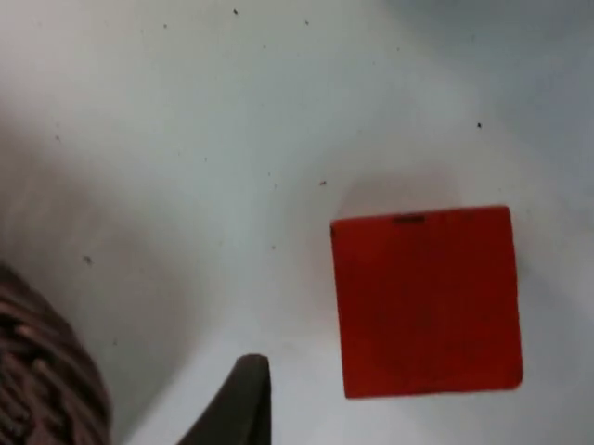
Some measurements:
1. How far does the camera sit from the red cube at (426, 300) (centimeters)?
It's about 15.8 centimeters away.
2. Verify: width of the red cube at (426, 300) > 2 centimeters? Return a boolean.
true
